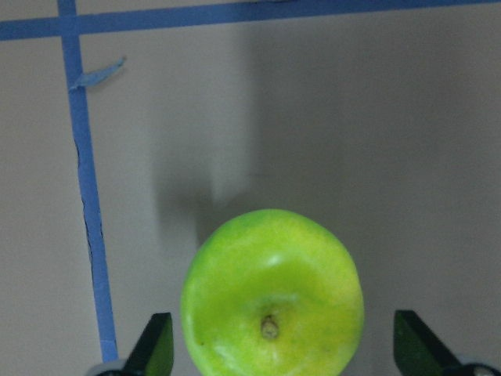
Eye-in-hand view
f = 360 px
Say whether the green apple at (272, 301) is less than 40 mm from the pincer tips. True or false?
True
